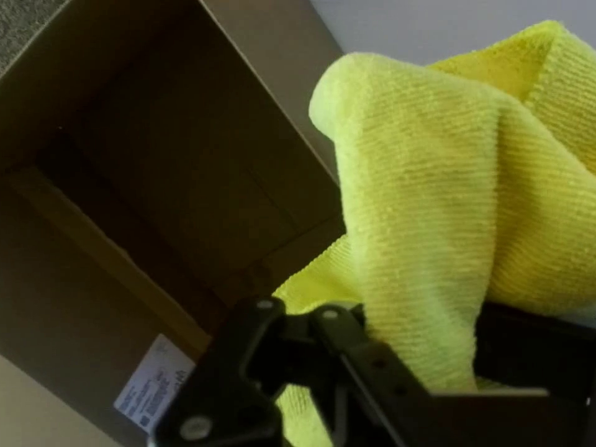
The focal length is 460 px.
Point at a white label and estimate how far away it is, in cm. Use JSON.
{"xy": [166, 367], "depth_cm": 53.9}
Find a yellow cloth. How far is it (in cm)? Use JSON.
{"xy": [529, 197], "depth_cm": 12.4}
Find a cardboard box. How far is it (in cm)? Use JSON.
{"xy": [141, 203], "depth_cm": 61.8}
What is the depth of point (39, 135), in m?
0.47
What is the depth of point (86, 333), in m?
0.48
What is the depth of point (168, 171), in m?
0.59
